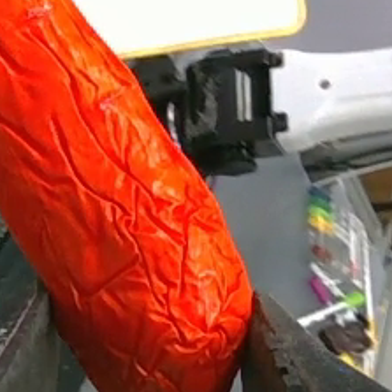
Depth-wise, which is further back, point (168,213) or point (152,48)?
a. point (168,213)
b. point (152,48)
b

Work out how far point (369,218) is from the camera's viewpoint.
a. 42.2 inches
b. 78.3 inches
a

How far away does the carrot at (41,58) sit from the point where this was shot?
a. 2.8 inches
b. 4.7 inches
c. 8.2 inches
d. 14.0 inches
b

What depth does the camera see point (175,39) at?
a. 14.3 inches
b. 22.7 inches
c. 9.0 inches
b

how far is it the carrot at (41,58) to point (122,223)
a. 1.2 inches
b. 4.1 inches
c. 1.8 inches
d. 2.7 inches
a

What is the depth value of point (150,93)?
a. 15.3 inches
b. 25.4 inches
b

